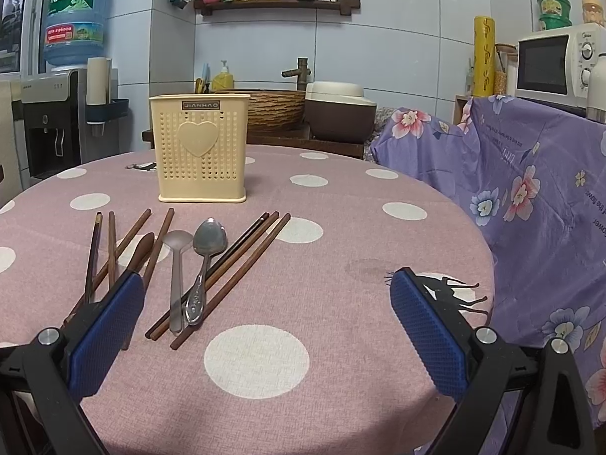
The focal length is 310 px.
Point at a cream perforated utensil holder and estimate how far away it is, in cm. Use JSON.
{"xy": [201, 148], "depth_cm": 42.1}
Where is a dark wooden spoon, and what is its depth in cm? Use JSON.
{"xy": [139, 255], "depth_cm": 28.3}
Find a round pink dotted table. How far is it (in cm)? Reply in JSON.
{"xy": [316, 300], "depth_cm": 24.7}
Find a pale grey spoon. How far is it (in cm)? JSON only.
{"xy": [176, 260], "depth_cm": 29.0}
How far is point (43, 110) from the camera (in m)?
0.885
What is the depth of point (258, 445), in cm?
12.0
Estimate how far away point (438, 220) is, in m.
0.400
